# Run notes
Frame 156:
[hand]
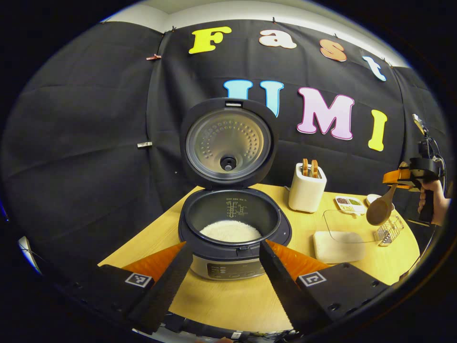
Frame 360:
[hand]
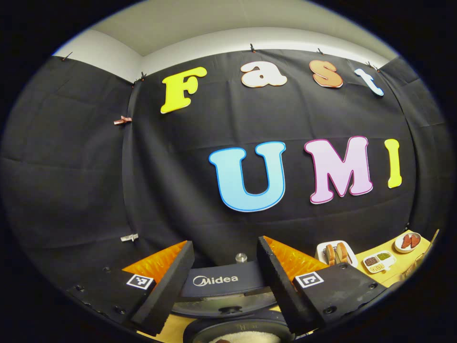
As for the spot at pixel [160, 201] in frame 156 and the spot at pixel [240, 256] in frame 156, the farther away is the spot at pixel [160, 201] in frame 156.
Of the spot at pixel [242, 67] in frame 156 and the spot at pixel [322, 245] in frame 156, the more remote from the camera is the spot at pixel [242, 67] in frame 156.
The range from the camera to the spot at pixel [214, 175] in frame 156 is 0.394 m.
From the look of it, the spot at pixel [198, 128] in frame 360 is 0.693 m from the camera.
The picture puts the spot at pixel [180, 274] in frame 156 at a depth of 0.095 m.
